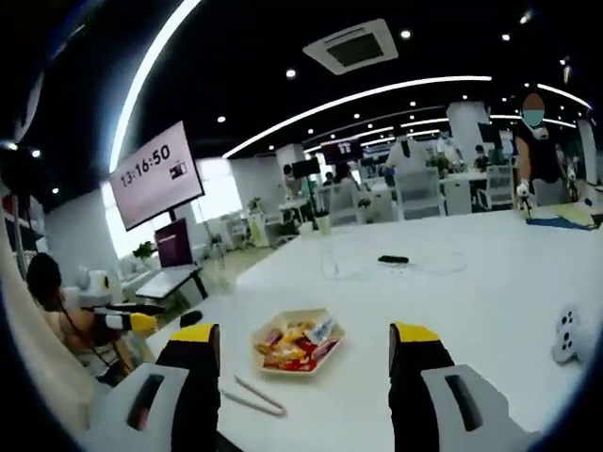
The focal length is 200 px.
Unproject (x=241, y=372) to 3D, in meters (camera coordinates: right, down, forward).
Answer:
(-0.137, 0.302, 0.343)

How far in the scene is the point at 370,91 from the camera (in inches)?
114.30

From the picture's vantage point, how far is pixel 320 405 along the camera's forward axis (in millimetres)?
238

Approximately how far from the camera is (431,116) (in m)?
4.437

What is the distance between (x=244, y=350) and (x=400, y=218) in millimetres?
1799

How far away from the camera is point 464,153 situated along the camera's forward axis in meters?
3.023

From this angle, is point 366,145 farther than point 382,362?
Yes

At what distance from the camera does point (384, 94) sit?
3.676 m

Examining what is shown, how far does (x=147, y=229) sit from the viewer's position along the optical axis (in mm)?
3332

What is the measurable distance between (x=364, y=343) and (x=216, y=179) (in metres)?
5.723

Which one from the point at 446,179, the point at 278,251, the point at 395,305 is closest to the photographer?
the point at 395,305

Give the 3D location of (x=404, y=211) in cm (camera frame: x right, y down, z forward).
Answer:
(97.1, -21.9, 176.4)

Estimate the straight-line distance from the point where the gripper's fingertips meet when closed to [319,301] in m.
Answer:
0.453

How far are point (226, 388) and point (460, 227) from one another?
1.038 m

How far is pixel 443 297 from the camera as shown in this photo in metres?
0.391

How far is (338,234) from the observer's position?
1.143 meters

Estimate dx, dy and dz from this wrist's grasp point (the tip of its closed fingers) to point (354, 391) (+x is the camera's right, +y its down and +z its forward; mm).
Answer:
(73, 209, 123)

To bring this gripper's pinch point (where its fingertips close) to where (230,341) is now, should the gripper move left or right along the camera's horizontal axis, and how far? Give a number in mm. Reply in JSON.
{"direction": "left", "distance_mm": 212}

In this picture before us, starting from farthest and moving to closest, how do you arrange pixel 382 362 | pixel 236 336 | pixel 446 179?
pixel 446 179, pixel 236 336, pixel 382 362

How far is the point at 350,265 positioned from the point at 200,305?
24.59 inches

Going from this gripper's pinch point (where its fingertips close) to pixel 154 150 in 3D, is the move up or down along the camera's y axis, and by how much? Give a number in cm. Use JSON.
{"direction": "up", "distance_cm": 43.1}

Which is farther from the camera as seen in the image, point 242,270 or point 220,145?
point 220,145

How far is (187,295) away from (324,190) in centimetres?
244.2

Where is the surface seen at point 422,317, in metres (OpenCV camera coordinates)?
(0.263, 0.188, 0.362)

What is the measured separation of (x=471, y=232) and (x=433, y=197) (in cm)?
117.4

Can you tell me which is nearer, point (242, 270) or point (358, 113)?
point (242, 270)

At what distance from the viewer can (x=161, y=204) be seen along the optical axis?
29.27 inches
